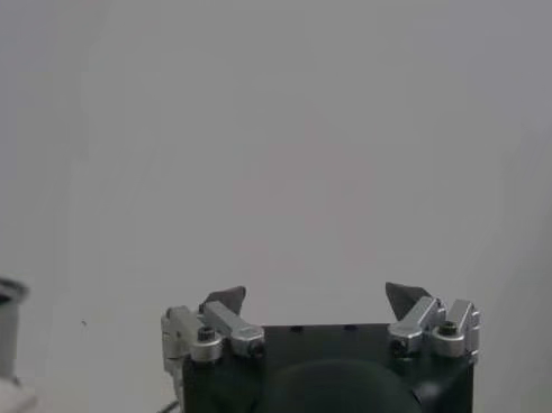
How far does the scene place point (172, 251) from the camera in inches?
19.92

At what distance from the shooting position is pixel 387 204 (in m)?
0.497

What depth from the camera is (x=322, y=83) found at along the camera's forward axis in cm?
50.8

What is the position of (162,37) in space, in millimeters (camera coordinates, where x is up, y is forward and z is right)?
(225, 512, -150)

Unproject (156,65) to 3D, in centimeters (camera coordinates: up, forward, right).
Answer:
(18.8, 51.3, -15.8)

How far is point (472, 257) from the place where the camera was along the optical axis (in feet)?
1.598

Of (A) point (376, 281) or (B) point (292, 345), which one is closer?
(B) point (292, 345)

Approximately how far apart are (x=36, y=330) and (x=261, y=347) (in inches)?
19.41

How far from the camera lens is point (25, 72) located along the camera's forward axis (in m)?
0.516

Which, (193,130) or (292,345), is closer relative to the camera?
(292,345)

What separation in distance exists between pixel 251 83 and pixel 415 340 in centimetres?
43.8

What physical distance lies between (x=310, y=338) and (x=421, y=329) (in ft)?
0.151

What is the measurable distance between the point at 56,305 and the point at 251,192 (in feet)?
0.969

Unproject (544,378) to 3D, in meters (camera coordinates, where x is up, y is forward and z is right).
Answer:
(-0.236, 0.472, 0.367)

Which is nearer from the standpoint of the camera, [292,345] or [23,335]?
[292,345]

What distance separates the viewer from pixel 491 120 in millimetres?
496

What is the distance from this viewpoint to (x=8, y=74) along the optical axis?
51.7 cm

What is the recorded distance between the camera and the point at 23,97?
516mm

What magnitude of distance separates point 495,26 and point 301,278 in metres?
0.449

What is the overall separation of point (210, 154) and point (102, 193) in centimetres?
15.1

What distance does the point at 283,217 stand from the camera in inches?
19.75
